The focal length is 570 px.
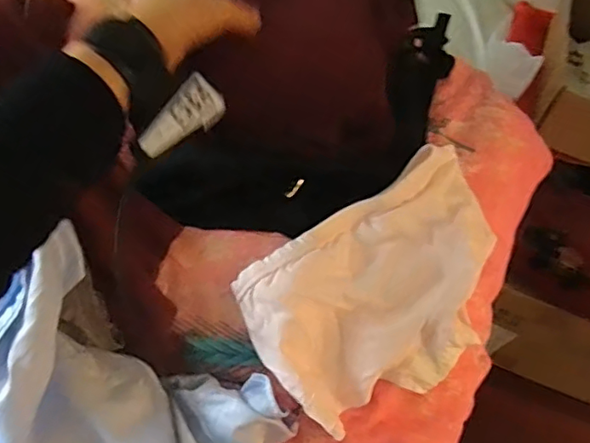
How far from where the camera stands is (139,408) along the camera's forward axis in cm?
42.9

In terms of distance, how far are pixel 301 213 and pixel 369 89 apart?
121mm

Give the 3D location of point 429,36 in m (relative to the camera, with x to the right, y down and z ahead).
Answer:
(0.144, -0.198, 0.611)

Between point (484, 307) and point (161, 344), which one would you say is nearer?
point (161, 344)

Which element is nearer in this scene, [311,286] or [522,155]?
[311,286]

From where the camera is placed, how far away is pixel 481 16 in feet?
2.652

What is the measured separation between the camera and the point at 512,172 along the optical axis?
0.579 metres

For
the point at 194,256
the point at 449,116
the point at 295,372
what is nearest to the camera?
the point at 295,372

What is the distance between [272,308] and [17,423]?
0.192m

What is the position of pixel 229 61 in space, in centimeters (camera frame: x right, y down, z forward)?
(-5.6, -13.6, 48.6)

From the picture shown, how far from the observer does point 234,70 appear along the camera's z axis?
487 mm

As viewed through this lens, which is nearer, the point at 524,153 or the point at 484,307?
the point at 484,307

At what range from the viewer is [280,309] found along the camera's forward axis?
0.437 meters

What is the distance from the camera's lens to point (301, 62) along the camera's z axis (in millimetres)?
489

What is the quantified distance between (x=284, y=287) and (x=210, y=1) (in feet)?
0.713

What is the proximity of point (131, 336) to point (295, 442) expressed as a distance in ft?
0.514

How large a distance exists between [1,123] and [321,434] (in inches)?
12.79

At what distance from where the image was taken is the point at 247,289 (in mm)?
452

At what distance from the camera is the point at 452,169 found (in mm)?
499

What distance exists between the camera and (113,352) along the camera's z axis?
461 millimetres

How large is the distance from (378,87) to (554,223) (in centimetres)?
42.4

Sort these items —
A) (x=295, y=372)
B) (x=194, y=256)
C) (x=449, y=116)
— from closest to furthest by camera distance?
(x=295, y=372) → (x=194, y=256) → (x=449, y=116)

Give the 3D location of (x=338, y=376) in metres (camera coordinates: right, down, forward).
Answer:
(0.034, 0.123, 0.450)
